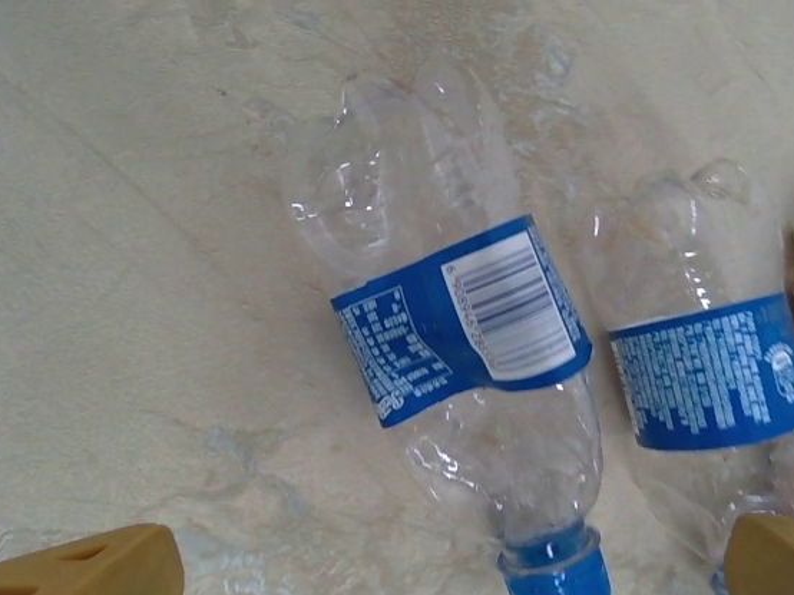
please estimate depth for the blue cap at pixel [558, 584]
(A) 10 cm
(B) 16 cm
B
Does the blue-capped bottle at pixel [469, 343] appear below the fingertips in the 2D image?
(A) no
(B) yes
A
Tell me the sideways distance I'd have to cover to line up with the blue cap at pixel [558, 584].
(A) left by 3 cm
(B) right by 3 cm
B
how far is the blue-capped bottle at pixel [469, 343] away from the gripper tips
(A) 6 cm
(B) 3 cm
A
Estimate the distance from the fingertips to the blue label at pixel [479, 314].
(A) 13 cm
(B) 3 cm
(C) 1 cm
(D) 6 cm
D
